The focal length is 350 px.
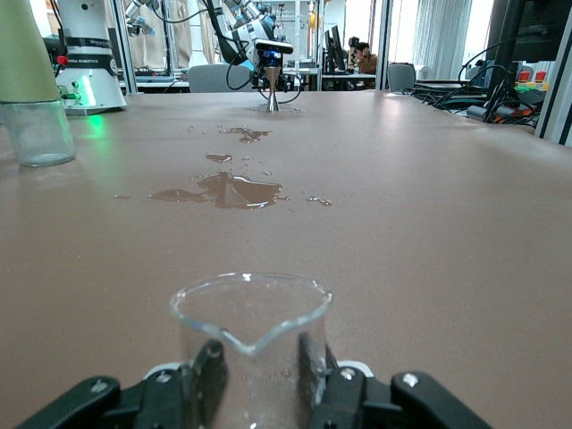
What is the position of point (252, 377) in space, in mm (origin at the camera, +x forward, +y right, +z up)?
(127, -13, -60)

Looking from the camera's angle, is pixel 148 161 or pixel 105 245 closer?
pixel 105 245

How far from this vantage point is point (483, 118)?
0.869 metres

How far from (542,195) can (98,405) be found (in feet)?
1.417

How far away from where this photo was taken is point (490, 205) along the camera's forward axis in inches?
13.60

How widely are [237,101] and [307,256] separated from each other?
1115 mm

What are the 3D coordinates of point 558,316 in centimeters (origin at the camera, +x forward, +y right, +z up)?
(19.5, 15.4, -5.8)

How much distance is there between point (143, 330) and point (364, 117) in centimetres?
80.6

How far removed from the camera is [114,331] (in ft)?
0.617

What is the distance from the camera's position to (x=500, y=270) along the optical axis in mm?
239

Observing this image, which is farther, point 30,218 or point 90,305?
point 30,218

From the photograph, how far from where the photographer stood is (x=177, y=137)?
0.674 meters

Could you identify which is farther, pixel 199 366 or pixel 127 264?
pixel 127 264

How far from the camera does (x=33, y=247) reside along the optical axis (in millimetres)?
273

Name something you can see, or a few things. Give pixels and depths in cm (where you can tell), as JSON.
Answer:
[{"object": "tiny clear glass cup", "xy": [249, 334]}, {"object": "tall yellow-green bottle", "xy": [27, 80], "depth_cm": 44.2}]

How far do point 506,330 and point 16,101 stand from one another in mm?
577

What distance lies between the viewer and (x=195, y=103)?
120.5 centimetres

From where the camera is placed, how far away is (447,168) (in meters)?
0.461
